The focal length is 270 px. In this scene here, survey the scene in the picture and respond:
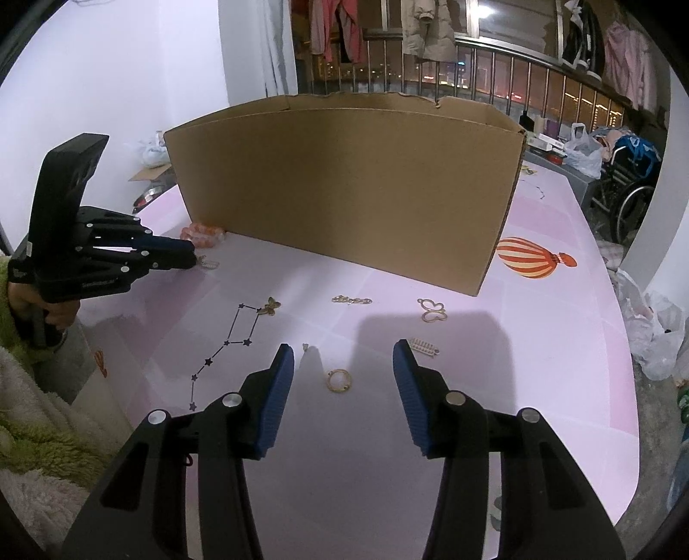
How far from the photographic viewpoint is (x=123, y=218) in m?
0.183

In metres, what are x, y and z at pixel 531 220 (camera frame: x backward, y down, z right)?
(-0.237, -0.074, 0.216)

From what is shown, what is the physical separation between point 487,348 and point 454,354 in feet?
0.076

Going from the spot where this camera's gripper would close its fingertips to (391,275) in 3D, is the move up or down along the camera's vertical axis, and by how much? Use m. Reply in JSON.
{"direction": "up", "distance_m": 0.044}

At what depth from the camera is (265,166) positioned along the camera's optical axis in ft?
0.542

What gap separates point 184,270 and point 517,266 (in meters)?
0.289

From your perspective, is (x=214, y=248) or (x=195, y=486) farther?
(x=214, y=248)

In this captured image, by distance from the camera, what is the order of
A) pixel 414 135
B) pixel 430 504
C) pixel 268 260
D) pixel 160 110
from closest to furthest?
pixel 430 504, pixel 414 135, pixel 268 260, pixel 160 110

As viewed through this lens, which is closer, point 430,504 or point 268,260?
point 430,504

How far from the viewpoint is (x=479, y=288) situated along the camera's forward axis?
16.2cm

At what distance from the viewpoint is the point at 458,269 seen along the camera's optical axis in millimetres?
157

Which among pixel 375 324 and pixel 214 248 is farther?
pixel 214 248

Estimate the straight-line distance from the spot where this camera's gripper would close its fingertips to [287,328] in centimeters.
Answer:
4.6

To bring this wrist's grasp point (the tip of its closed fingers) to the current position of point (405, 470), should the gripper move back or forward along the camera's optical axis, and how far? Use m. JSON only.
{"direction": "back", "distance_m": 0.033}

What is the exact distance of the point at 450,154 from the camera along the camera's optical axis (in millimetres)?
111

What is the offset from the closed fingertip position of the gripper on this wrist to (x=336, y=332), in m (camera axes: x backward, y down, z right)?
(-0.025, -0.009, -0.004)

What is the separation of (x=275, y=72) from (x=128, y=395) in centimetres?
153.0

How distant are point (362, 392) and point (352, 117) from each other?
0.466 feet

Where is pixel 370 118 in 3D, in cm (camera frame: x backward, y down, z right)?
(-11.5, -8.5, 1.5)

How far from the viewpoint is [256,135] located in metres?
0.150

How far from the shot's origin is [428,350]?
0.141m

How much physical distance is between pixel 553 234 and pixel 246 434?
320mm

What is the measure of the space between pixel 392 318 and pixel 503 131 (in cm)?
12.2

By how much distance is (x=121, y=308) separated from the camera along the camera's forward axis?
178mm

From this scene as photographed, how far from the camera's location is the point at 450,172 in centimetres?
11.8

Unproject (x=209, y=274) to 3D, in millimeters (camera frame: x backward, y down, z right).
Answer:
(-200, -9, -109)

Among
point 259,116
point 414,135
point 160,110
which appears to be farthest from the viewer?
point 160,110
